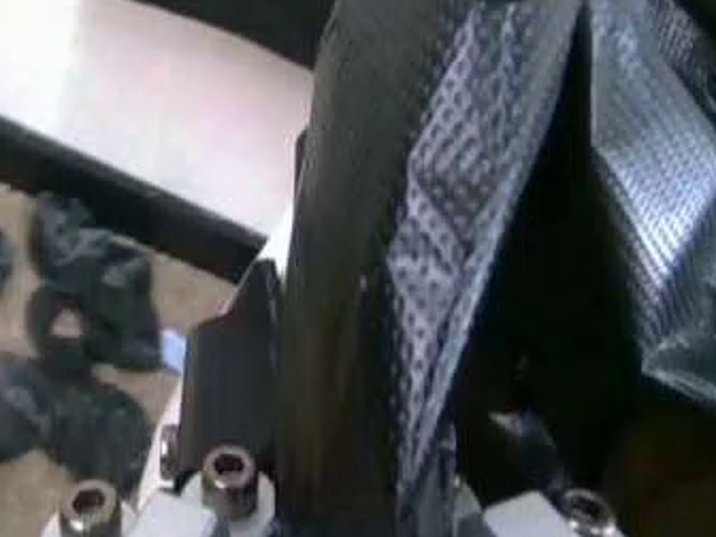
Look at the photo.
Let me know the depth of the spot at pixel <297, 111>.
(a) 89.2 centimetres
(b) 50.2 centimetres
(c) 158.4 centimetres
b
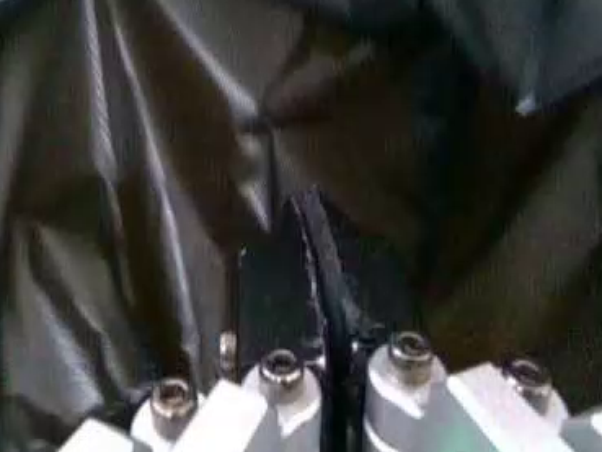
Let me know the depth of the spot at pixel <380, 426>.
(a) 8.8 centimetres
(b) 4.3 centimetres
a
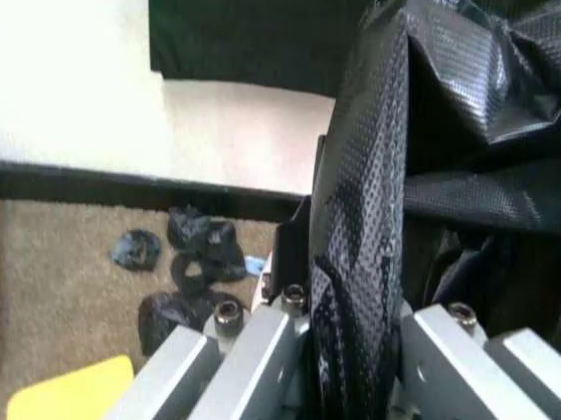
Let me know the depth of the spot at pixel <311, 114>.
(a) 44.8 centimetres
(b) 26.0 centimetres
a
